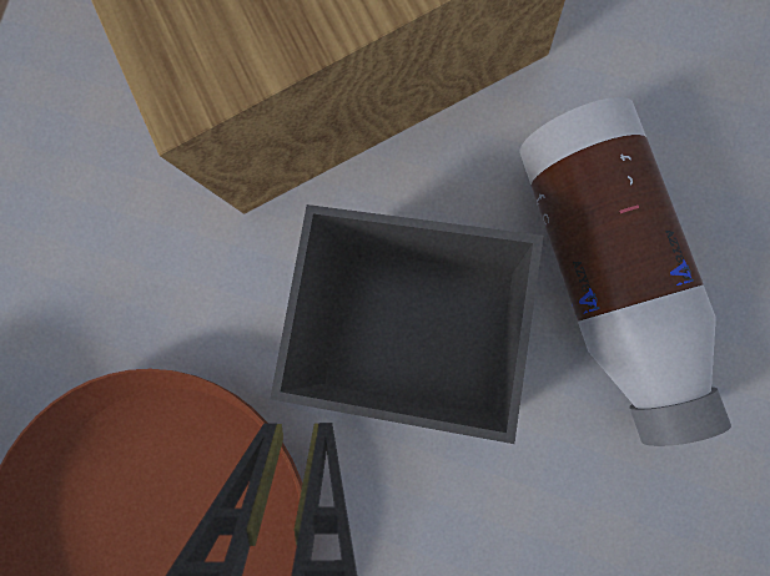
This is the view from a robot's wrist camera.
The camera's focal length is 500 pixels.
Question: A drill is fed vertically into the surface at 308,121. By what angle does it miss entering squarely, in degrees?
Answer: 90°

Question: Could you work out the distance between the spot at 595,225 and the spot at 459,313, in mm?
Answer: 67 millimetres

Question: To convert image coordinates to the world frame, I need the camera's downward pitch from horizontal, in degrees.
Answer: 79°

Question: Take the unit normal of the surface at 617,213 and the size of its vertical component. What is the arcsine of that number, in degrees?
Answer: 79°

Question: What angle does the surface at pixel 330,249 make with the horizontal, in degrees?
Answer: 90°

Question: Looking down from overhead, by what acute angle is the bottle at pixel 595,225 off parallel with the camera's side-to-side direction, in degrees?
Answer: 74°

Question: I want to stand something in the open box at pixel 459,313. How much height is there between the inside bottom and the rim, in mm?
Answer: 57 millimetres

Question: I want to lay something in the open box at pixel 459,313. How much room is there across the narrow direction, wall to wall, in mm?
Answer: 60 millimetres

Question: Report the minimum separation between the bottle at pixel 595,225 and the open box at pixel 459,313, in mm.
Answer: 11 millimetres

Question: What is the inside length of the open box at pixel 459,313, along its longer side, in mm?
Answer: 73 millimetres

